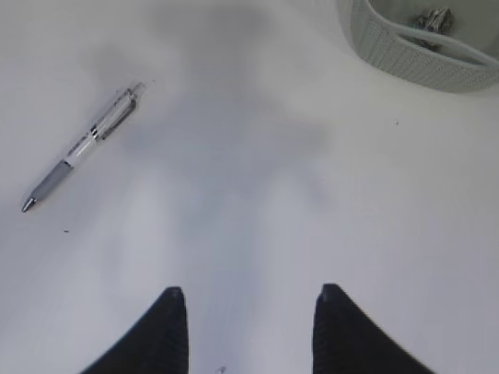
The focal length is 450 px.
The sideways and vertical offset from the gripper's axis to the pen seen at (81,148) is 14.0 cm left and 4.7 cm down.
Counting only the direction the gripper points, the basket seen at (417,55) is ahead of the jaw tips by 25.1 cm.
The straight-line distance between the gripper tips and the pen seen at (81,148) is 31.9 cm.
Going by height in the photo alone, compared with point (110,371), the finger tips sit higher.
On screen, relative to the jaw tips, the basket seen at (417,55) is higher.
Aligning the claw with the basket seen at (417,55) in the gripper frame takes 13.1 cm right and 3.3 cm up.
